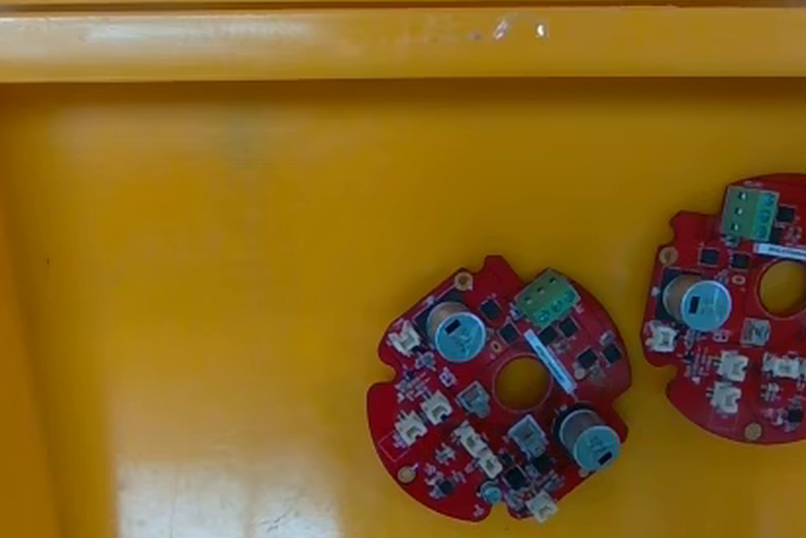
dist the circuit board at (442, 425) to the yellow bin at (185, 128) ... 5 in
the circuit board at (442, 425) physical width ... 4 in
